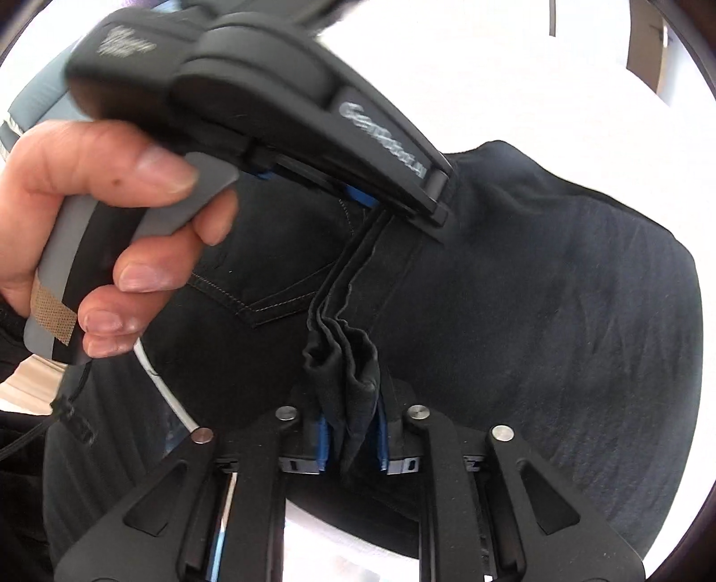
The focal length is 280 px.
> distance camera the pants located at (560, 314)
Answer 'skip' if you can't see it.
4.3 inches
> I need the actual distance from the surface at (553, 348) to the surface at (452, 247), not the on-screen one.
2.8 inches
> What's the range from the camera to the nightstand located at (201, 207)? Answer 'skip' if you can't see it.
skip
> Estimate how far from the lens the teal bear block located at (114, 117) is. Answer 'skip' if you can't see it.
skip
